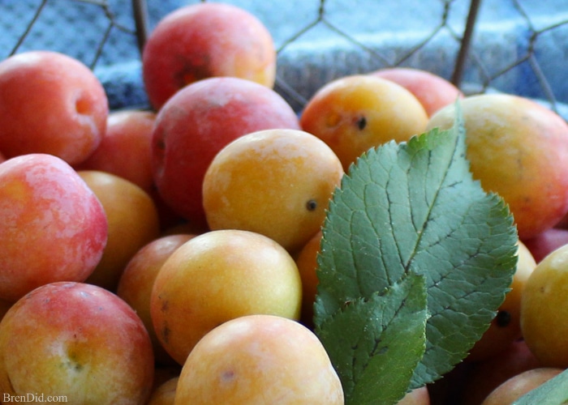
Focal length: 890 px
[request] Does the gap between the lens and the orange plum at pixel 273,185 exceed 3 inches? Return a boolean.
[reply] True
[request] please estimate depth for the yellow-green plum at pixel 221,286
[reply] 6.6 inches
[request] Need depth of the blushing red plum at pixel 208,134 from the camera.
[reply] 8.7 inches
